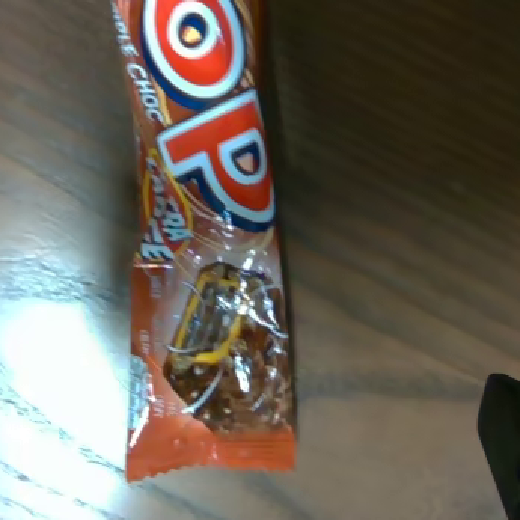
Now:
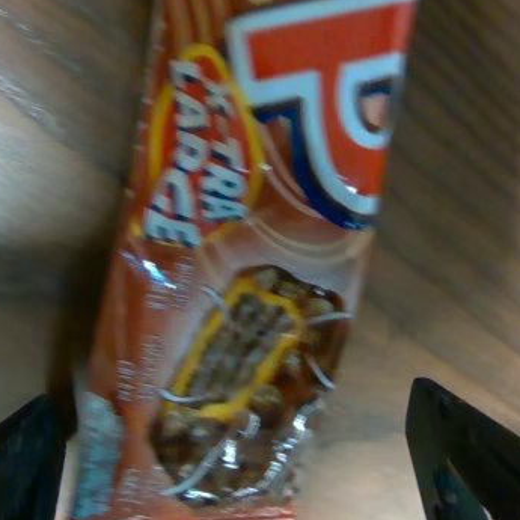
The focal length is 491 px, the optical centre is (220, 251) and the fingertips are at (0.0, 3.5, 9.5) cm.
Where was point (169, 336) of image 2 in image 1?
[167, 313]
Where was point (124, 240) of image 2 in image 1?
[132, 261]
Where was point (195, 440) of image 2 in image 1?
[196, 377]
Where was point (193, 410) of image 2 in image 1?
[191, 357]
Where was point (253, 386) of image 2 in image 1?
[229, 340]
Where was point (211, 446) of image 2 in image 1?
[209, 381]
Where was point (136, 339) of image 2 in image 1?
[148, 317]
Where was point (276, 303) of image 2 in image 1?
[229, 285]
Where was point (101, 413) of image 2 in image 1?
[137, 364]
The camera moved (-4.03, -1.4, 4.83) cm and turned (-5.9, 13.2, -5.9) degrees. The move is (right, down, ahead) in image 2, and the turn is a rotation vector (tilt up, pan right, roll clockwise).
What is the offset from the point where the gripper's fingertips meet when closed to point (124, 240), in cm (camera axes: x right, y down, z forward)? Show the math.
Same point in image 1: (132, 261)
Lens distortion: small
Corrected for the turn = (132, 261) rotated by (5.9, -13.2, 5.9) degrees = (9, 193)
Disparity in x = 9 - 124 = -115 px
Pixels from centre = 9 - 220 = -211 px
Depth = (focal length * move right - pixels from centre * move ahead) / disparity = (491 * (-4.03) - (-211) * 4.83) / (-115) = (-1978.73 - (-1019.13)) / (-115) = -959.6 / (-115) = 8.3 cm
Right of the camera = (x - centre x) * depth / focal length = (124 - 220) * 8.3 / 491 = -1.6 cm
Down from the camera = (y - centre y) * depth / focal length = (240 - 251) * 8.3 / 491 = -0.2 cm
Offset = (right, down, depth) - fingertips = (-1.6, -0.2, 8.3) - (0.0, 3.5, 9.5) = (-1.6, -3.7, -1.2) cm
Between the fingers? no
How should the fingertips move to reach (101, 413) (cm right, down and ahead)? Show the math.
Same point in image 1: (137, 364)
Lens distortion: small
Corrected for the turn = (137, 364) rotated by (5.9, -13.2, 5.9) degrees = (7, 302)
Disparity in y = 302 - 413 = -111 px
Pixels from centre = 302 - 251 = 51 px
Depth = (focal length * move down - pixels from centre * move ahead) / disparity = (491 * (-1.4) - 51 * 4.83) / (-111) = (-687.4 - 246.33) / (-111) = -933.73 / (-111) = 8.4 cm
Right of the camera = (x - centre x) * depth / focal length = (101 - 220) * 8.4 / 491 = -2.0 cm
Down from the camera = (y - centre y) * depth / focal length = (413 - 251) * 8.4 / 491 = 2.8 cm
Offset = (right, down, depth) - fingertips = (-2.0, 2.8, 8.4) - (0.0, 3.5, 9.5) = (-2.0, -0.7, -1.1) cm
Between the fingers? maybe
